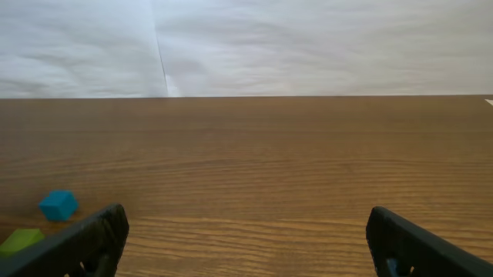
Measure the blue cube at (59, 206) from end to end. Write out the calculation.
Real size ≈ 3.7 cm
Edges: (48, 195), (69, 216)
Size in the image = √((69 − 48)² + (216 − 195)²) = 30 px
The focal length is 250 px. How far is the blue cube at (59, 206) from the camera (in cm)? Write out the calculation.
Depth = focal length × real size / size in the image = 250 × 3.7 / 30 = 30.8 cm
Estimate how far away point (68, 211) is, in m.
0.322
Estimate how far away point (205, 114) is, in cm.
56.1
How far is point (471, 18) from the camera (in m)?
0.515
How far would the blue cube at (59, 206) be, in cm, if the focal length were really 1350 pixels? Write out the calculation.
Depth = focal length × real size / size in the image = 1350 × 3.7 / 30 = 166.5 cm
